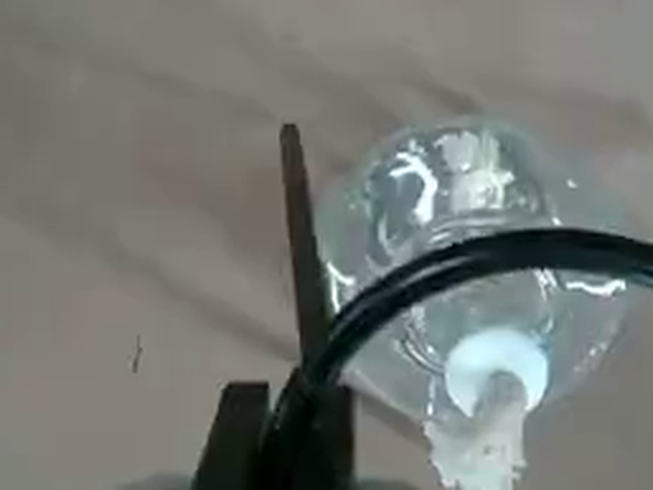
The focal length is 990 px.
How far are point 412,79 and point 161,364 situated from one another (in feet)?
0.369

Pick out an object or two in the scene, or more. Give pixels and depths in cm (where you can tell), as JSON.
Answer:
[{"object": "lamp", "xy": [466, 270], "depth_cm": 13.7}, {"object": "tripod", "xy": [595, 371]}]

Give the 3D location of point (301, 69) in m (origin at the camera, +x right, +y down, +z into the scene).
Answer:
(-0.007, -0.049, 0.270)

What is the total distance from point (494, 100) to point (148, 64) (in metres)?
0.097

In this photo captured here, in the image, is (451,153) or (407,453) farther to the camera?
(407,453)

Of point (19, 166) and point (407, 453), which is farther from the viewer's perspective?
point (407, 453)

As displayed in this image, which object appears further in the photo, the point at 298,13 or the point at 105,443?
the point at 105,443

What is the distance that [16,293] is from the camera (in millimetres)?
294

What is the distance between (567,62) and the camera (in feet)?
0.876

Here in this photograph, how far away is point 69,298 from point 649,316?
169 millimetres

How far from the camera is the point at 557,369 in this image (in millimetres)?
255

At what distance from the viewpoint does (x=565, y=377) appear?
261 millimetres

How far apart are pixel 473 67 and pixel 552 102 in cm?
2.4

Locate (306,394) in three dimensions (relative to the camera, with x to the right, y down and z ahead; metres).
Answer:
(-0.003, 0.020, 0.140)

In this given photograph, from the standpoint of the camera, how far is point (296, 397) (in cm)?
14.0

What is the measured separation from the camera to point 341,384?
0.147 meters

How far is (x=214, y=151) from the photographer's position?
0.279 meters

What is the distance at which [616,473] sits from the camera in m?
0.307
